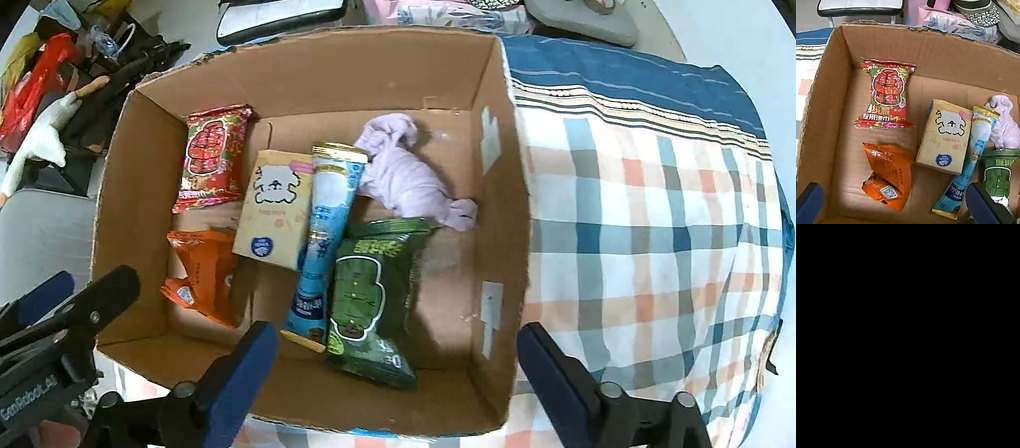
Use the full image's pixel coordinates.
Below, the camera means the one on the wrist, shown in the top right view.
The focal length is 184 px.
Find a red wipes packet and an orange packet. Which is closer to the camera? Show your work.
Red wipes packet: at (888, 94), depth ≈ 25.5 cm
Orange packet: at (889, 179), depth ≈ 20.8 cm
Comparison: 20.8 < 25.5
Answer: orange packet
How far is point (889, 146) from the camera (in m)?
0.244
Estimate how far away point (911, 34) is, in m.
0.204
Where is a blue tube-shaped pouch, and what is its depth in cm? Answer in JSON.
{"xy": [973, 155], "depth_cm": 23.1}
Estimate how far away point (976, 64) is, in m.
0.240
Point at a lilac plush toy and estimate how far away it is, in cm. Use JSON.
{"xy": [1006, 127], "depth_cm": 23.9}
